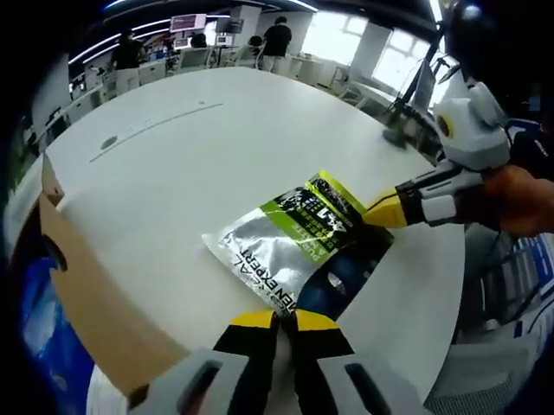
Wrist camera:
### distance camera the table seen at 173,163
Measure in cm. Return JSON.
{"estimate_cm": 18.7}

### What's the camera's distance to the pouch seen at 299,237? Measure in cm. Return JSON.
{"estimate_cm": 16.2}

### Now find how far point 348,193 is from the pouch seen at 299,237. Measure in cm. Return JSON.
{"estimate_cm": 8.4}

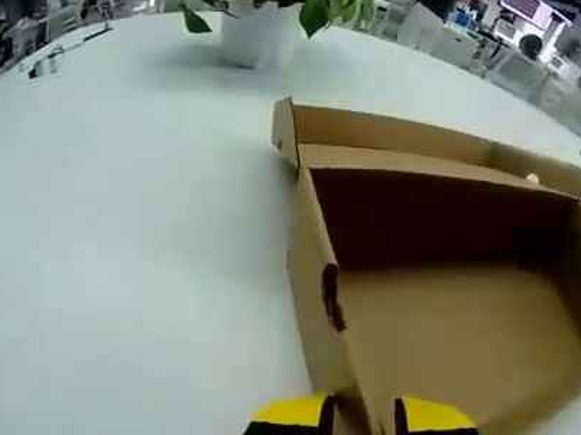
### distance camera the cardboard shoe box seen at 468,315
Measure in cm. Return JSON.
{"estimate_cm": 18.9}

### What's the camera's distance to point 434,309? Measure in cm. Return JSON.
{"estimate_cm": 19.0}

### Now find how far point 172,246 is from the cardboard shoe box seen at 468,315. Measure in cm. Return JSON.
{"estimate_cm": 23.4}

